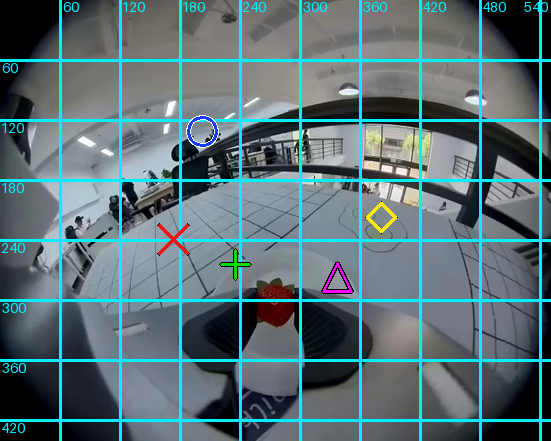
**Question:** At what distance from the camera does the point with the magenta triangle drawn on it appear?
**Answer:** 128 mm

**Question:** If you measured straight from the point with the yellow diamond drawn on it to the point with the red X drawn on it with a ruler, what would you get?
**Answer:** 457 mm

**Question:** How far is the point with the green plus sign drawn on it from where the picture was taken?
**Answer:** 180 mm

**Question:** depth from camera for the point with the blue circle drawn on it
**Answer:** 4995 mm

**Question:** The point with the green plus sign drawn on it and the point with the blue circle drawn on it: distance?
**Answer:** 7409 mm

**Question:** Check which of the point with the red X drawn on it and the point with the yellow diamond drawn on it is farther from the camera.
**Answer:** the point with the red X drawn on it

